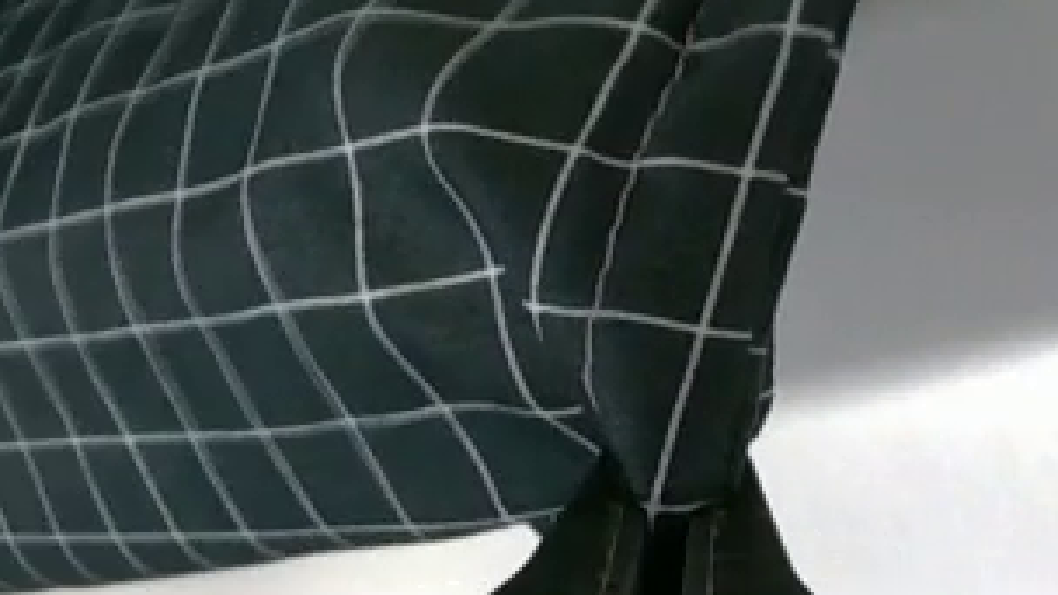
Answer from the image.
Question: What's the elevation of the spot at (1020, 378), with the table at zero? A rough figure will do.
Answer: approx. 0 cm

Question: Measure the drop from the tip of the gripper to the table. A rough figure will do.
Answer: approx. 14 cm

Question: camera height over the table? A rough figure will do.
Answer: approx. 26 cm

